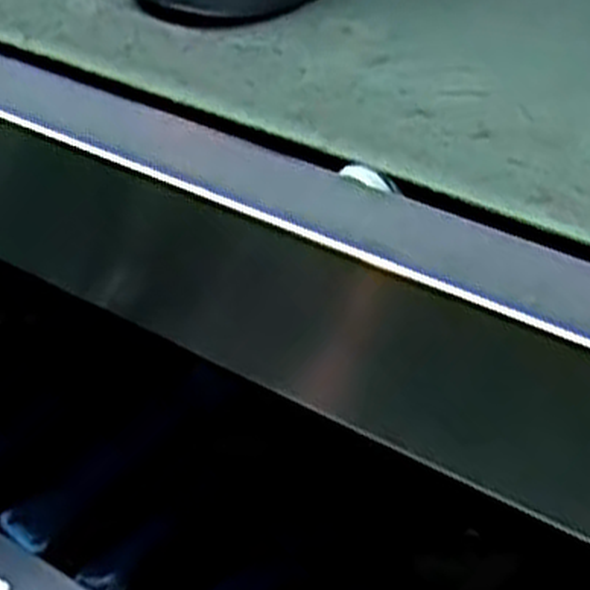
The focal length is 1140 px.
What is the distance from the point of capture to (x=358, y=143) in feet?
1.596

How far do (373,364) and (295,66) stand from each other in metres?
0.273

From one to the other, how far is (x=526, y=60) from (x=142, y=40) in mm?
186

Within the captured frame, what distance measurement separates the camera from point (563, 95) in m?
0.499

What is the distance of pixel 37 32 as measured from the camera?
1.888 feet

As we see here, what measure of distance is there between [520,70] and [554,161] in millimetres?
75

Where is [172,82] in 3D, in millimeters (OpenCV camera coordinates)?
(-56, -96, 540)

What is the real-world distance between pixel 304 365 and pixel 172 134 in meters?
0.306

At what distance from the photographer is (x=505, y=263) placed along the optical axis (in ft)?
1.332

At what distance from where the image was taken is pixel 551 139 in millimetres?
474

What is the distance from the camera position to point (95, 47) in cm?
56.4

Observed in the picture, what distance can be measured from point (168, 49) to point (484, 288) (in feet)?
0.801

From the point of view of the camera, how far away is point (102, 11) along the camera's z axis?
1.951 ft

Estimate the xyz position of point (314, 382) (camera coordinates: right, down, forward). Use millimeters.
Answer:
(13, 60, 775)

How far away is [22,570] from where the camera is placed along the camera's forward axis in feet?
2.649

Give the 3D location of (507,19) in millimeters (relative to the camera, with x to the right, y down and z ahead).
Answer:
(101, -130, 559)

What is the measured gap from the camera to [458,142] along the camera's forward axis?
480mm
